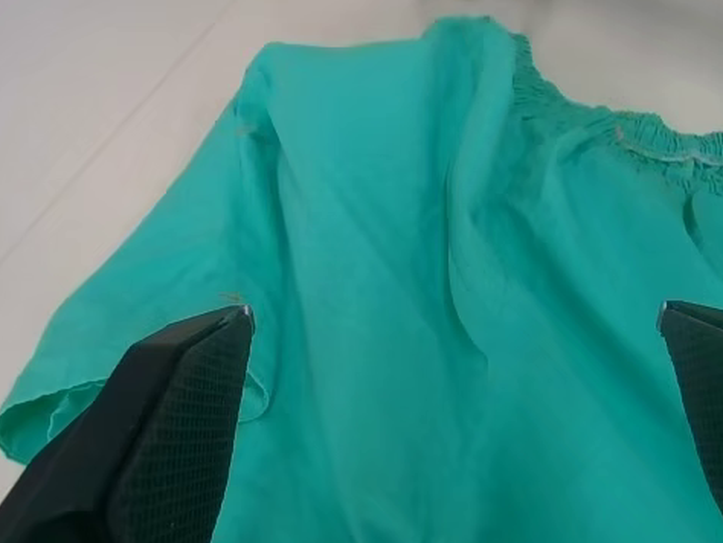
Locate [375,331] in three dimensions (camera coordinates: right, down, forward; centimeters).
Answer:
(0.5, 2.0, 20.3)

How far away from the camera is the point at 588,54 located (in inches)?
13.98

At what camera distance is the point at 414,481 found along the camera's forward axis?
182 millimetres

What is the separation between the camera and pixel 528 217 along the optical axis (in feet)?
0.748

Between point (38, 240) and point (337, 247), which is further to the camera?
point (38, 240)

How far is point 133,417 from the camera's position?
2.68 inches

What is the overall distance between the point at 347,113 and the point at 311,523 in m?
0.162

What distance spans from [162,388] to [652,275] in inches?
7.61

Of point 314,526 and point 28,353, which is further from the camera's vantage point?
point 28,353

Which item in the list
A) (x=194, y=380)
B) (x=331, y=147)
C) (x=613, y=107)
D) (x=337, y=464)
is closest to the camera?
(x=194, y=380)

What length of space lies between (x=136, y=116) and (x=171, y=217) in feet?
0.401

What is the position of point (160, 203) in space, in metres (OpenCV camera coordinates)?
(-0.092, -0.031, 0.285)

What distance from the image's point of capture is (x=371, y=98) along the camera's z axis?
26.3 centimetres

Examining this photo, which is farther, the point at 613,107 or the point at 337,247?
the point at 613,107

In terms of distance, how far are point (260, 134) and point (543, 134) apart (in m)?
0.131

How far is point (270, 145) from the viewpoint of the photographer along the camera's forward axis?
289mm

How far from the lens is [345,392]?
0.632 ft

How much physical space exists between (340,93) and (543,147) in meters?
0.091

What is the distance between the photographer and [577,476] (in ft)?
0.568

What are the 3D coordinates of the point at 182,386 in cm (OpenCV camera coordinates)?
(-2.2, 1.4, 7.7)

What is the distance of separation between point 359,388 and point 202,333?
0.111 m

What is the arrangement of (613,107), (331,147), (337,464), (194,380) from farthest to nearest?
(613,107) → (331,147) → (337,464) → (194,380)

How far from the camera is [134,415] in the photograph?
0.068 m
